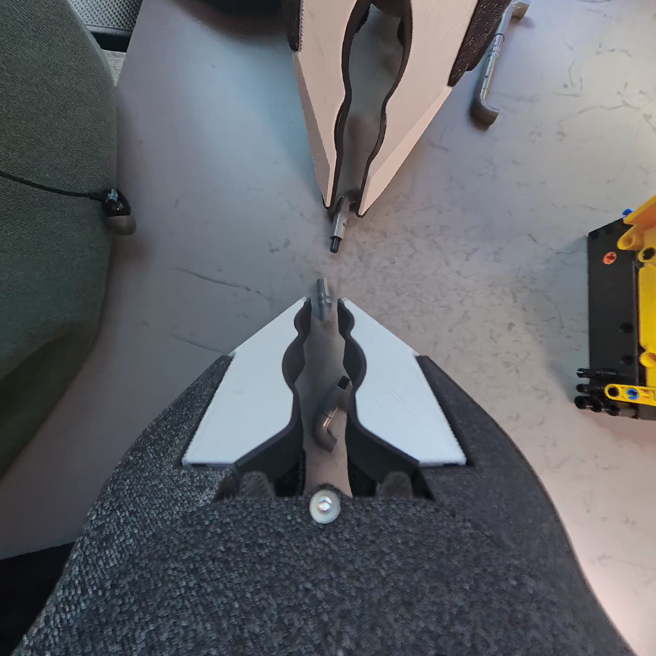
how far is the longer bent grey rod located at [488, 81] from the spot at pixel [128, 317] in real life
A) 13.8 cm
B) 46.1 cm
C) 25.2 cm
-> C)
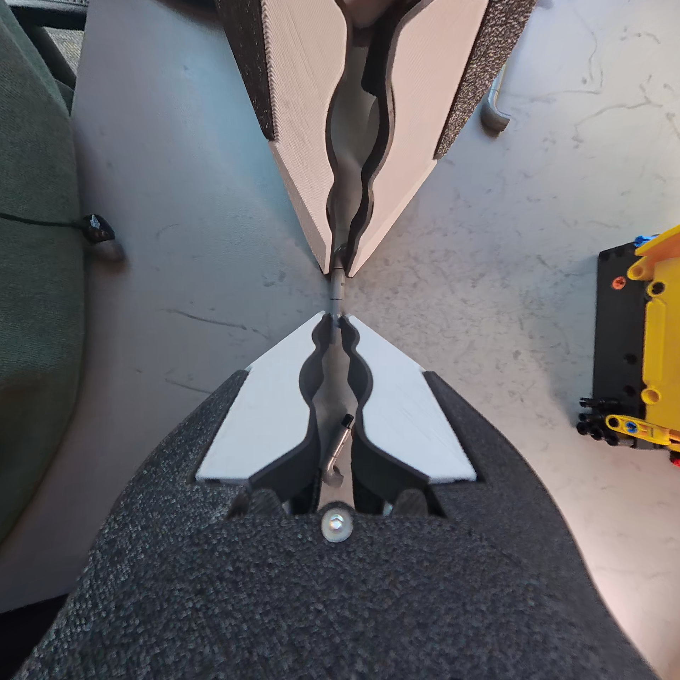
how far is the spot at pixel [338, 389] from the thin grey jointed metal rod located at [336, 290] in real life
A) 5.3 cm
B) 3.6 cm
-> A)
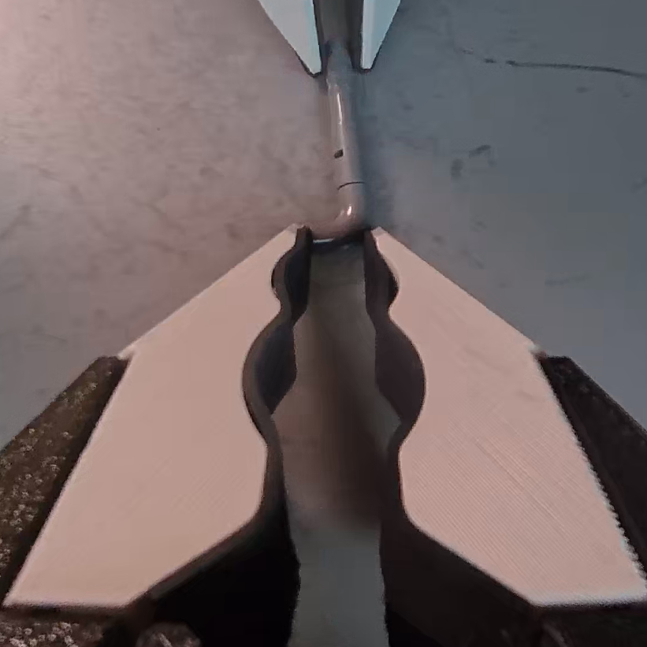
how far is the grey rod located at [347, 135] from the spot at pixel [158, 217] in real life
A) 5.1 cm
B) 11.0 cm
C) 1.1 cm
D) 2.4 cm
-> A)
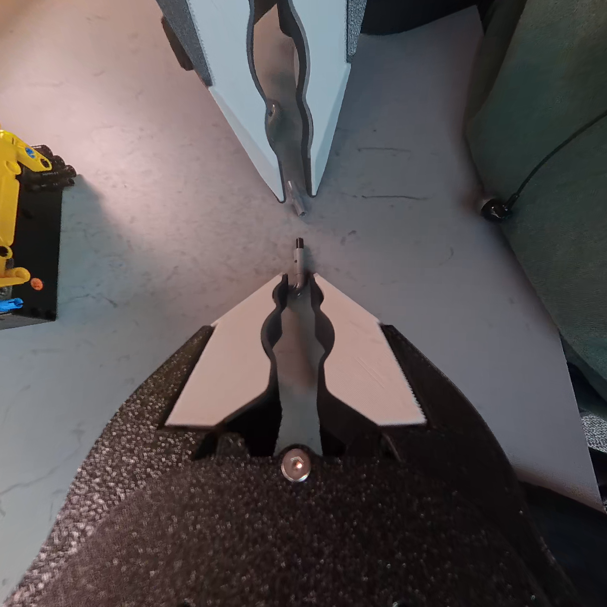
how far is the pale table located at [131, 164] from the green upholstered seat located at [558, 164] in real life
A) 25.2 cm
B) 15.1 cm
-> A)
